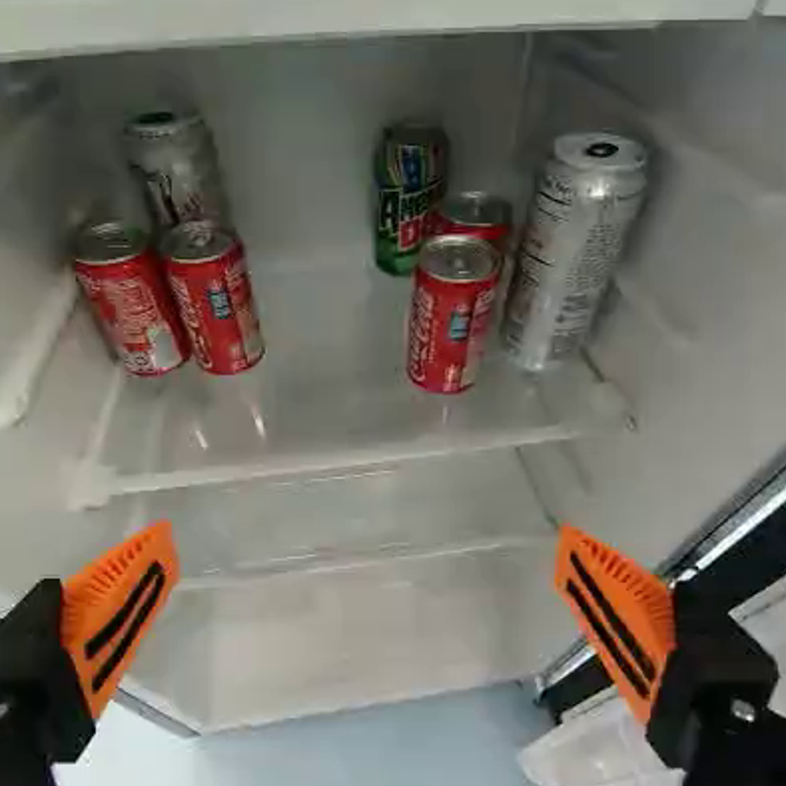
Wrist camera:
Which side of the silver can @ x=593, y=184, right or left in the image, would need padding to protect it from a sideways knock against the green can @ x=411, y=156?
left
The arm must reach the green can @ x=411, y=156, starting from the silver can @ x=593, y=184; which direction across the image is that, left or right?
left
